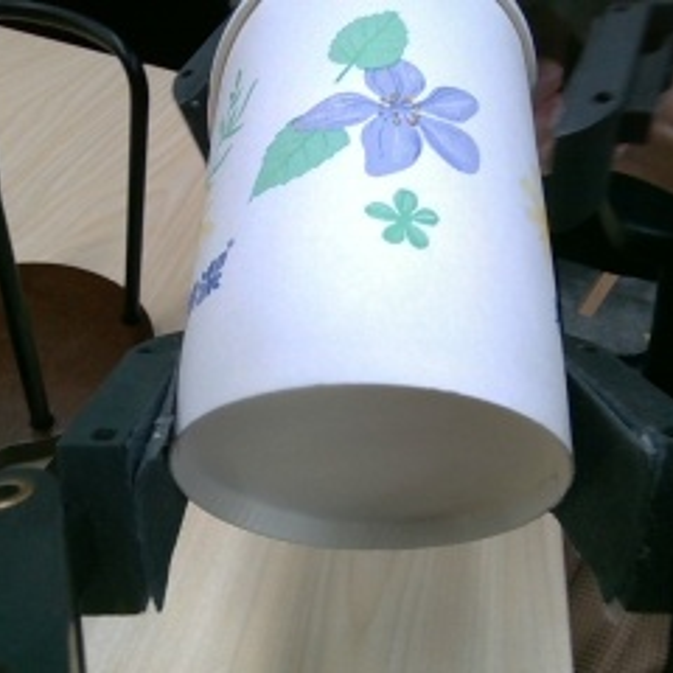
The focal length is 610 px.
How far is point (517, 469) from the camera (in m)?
0.072
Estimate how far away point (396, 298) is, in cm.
6.1
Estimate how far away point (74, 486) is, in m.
0.068
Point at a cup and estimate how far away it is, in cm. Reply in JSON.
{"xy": [371, 430], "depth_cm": 6.5}
